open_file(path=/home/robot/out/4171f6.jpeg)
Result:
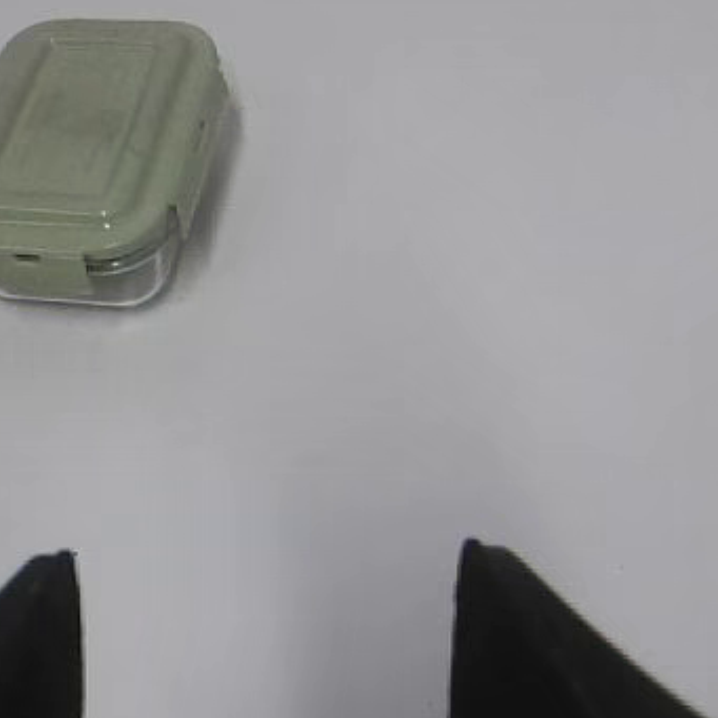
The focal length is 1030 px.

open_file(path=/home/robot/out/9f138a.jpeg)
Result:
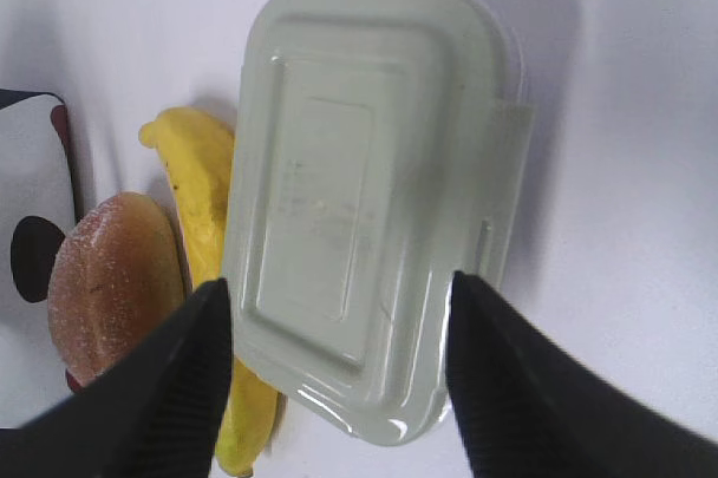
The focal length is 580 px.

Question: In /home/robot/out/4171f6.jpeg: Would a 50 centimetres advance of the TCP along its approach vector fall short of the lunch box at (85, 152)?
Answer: no

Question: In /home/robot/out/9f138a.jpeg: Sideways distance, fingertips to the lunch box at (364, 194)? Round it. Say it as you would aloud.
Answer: right: one centimetre

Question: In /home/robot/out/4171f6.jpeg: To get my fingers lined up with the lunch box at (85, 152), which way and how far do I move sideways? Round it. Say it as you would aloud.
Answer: left: seven centimetres

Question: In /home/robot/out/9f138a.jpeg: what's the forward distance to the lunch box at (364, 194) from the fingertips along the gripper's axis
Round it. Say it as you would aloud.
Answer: six centimetres

